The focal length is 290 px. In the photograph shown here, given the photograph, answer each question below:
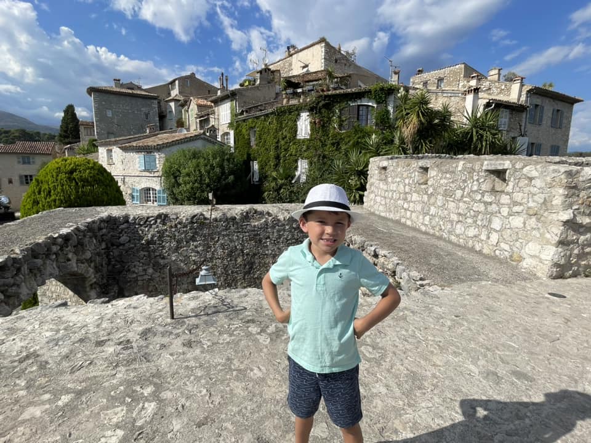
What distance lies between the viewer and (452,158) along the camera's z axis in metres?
8.13

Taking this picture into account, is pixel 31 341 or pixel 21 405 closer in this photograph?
pixel 21 405

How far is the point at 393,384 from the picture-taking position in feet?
7.91

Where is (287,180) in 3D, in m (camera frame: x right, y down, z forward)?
(-0.59, -2.92, 20.83)

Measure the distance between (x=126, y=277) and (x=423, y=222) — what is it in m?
9.34

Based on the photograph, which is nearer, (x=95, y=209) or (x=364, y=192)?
(x=95, y=209)

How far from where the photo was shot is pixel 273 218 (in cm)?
1084

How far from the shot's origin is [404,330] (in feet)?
10.4

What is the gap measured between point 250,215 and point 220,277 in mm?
2529

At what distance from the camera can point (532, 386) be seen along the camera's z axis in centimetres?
234

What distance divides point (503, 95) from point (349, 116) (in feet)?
39.5

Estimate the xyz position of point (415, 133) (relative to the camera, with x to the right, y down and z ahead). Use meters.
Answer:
(5.15, -3.80, 12.55)

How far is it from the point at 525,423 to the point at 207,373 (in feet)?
7.89

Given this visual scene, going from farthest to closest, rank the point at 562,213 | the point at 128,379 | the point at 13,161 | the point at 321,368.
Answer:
the point at 13,161 → the point at 562,213 → the point at 128,379 → the point at 321,368

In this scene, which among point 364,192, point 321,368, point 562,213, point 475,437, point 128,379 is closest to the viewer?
point 321,368

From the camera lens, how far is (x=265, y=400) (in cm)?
224

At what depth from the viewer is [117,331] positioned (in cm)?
318

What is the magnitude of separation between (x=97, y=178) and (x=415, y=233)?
11.7 m

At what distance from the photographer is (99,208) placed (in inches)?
413

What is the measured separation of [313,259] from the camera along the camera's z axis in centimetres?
162

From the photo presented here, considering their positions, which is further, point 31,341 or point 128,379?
point 31,341

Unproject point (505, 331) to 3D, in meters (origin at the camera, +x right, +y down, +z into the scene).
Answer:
(2.21, 1.16, 3.08)

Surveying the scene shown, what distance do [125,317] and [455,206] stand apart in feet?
20.9
